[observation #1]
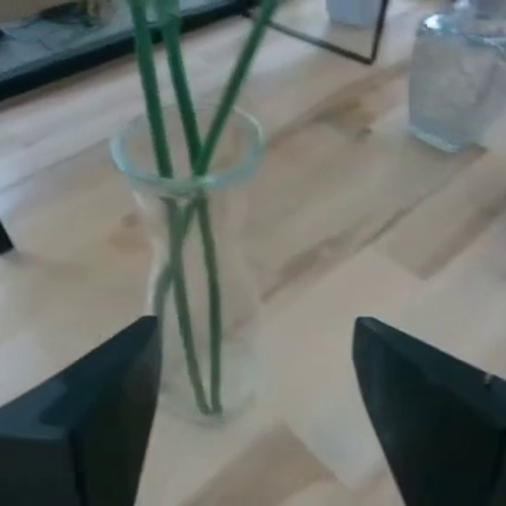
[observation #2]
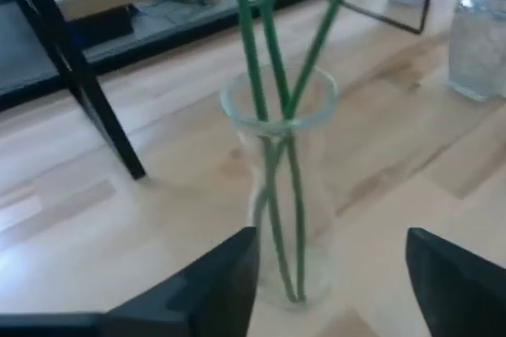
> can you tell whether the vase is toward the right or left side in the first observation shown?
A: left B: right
B
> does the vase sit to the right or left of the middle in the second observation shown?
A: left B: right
B
